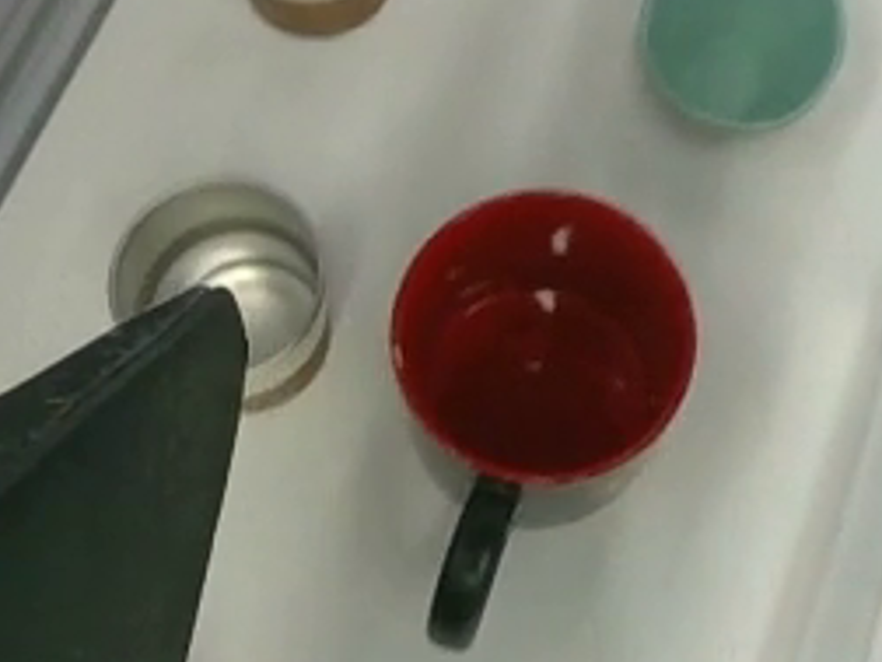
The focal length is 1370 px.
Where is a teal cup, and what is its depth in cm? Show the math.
Position in the image: (740, 29)
Endpoints: (638, 29), (845, 29)
Apparent size = 845 − 638 = 207 px
Physical size ≈ 8.8 cm
Depth = focal length × physical size ÷ apparent size = 1370 × 8.8 ÷ 207 = 58.2 cm
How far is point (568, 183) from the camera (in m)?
0.605
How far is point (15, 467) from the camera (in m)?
0.093
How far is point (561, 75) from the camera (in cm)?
62.6
